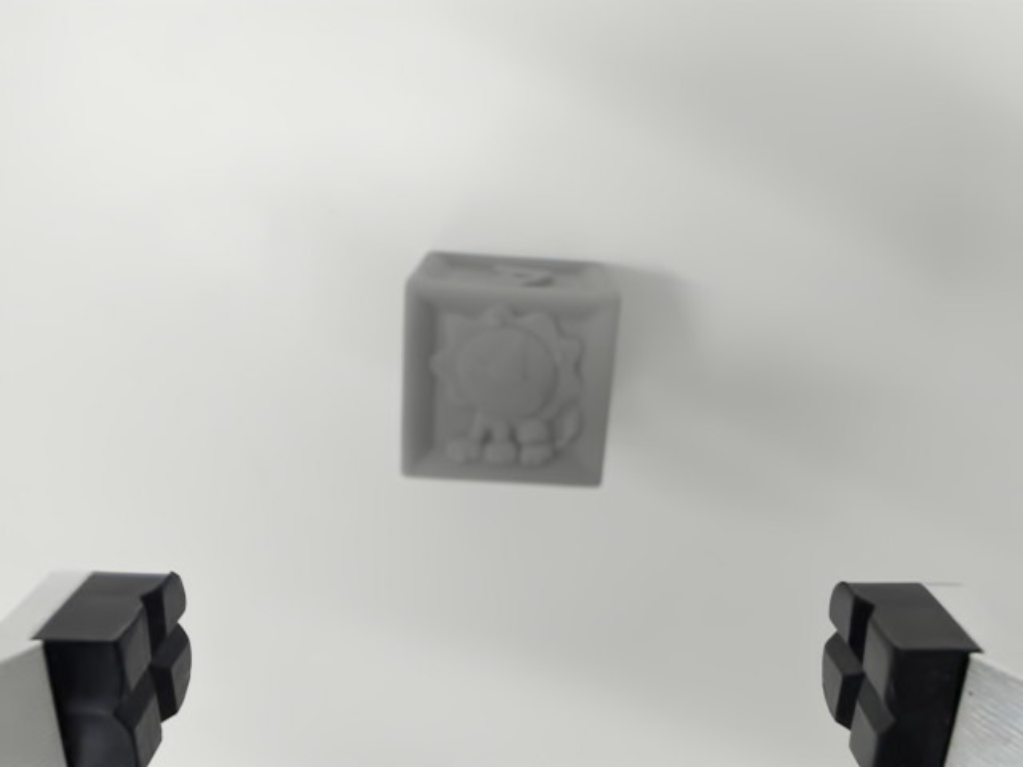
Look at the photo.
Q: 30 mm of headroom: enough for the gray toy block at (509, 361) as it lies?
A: No
